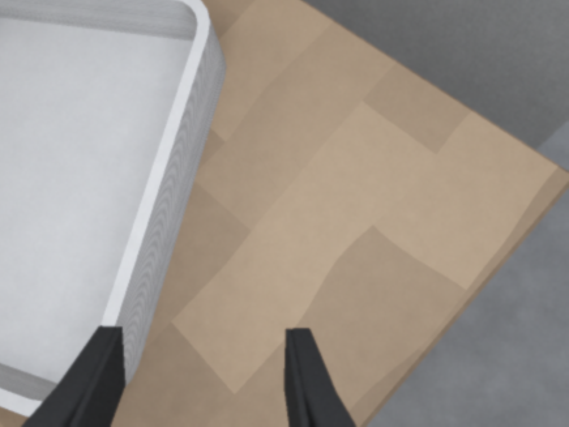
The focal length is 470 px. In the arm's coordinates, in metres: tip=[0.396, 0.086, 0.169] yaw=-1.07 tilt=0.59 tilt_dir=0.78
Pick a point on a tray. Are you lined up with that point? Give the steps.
Tray: at (43, 170)
Where the gripper would land: (255, 348)
Error right in the picture ~ -0.113 m
Error up in the picture ~ 0.086 m
Picture right, in the arm's axes = (cos(yaw), sin(yaw)) = (cos(-1.07), sin(-1.07)) = (0.480, -0.877)
Picture up, in the arm's axes = (-sin(yaw), cos(yaw)) = (0.877, 0.480)
Move = error right * picture right + error up * picture up = -0.113 * (0.480, -0.877) + 0.086 * (0.877, 0.480) = (0.021, 0.140) m
Target = tip + move = (0.396, 0.086) + (0.021, 0.140) = (0.417, 0.226) m
Distance to move = sqrt(0.021**2 + 0.140**2) = 0.142 m
Lined up (within 0.02 m)? 0.142 >= 0.02, so no
